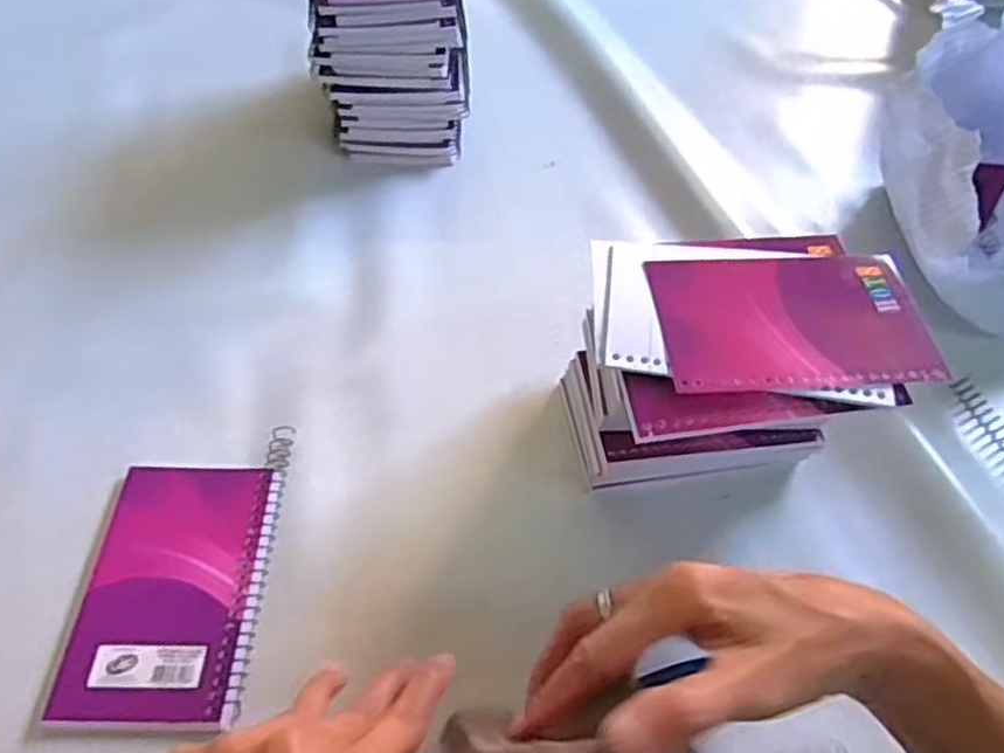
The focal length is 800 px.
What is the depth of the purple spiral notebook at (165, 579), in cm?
40.9
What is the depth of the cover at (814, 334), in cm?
38.1
